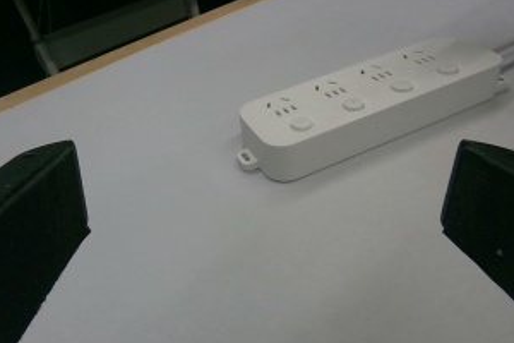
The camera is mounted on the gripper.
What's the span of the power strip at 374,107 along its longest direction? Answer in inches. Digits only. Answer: 8.1
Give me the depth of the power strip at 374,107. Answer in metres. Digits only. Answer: 0.262
